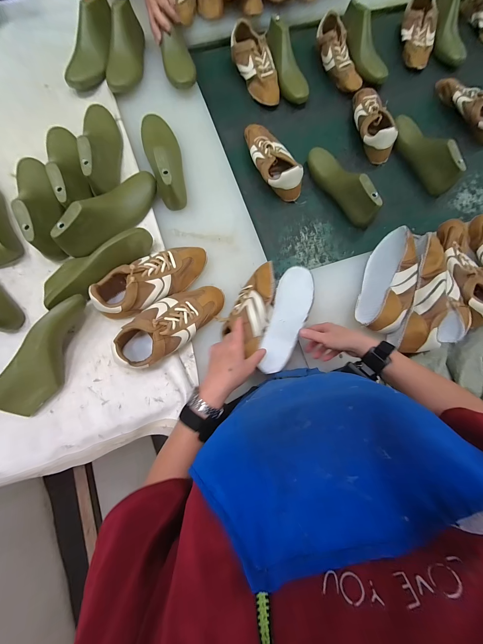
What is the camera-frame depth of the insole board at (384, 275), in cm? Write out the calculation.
Edges: (403, 226), (361, 323)
Physical size across the view ≈ 23.9 cm
Size in the image = √((403 - 361)² + (323 - 226)²) = 106 px
Focal length ≈ 240 px
Distance from the camera = focal length × physical size / size in the image = 240 × 23.9 / 106 = 54.1 cm
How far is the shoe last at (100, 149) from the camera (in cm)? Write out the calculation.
Edges: (97, 104), (97, 195)
Physical size across the view ≈ 22.4 cm
Size in the image = 195 - 104 = 91 px
Distance from the camera = focal length × physical size / size in the image = 240 × 22.4 / 91 = 59.1 cm
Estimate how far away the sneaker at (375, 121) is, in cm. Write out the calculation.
Edges: (361, 88), (387, 160)
Physical size across the view ≈ 22.4 cm
Size in the image = √((387 - 361)² + (160 - 88)²) = 77 px
Distance from the camera = focal length × physical size / size in the image = 240 × 22.4 / 77 = 69.8 cm
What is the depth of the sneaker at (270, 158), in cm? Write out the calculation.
Edges: (244, 129), (300, 193)
Physical size across the view ≈ 23.4 cm
Size in the image = √((300 - 244)² + (193 - 129)²) = 85 px
Distance from the camera = focal length × physical size / size in the image = 240 × 23.4 / 85 = 66.1 cm
